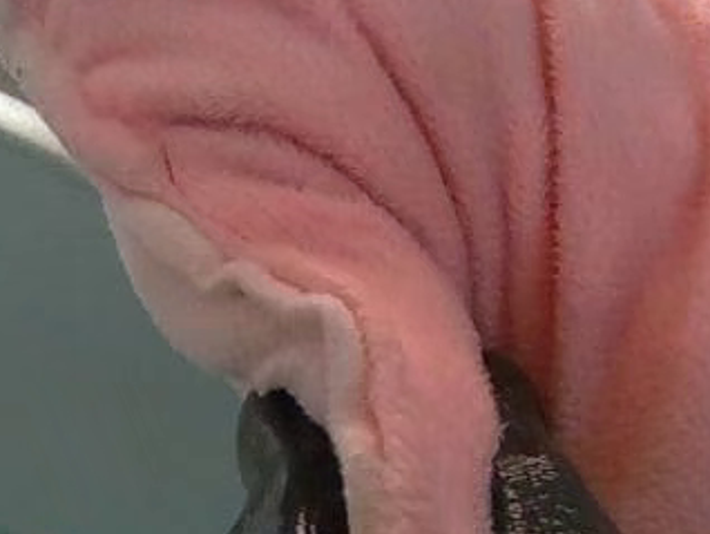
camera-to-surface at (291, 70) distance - 9.6 cm
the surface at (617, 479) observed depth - 8.8 cm
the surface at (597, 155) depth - 10.1 cm
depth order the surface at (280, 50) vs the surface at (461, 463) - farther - the surface at (280, 50)
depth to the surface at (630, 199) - 10.0 cm
